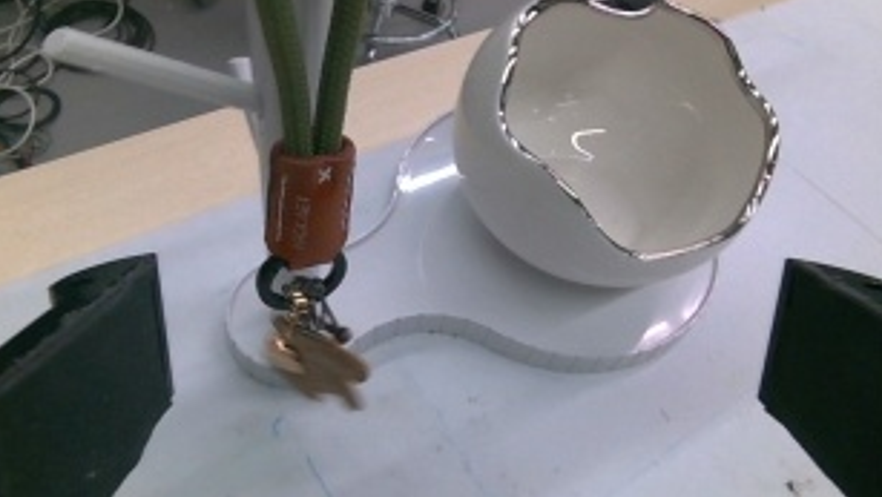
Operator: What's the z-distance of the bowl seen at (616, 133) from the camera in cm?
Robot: approx. 31.4 centimetres
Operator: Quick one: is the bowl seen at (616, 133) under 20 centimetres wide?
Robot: yes
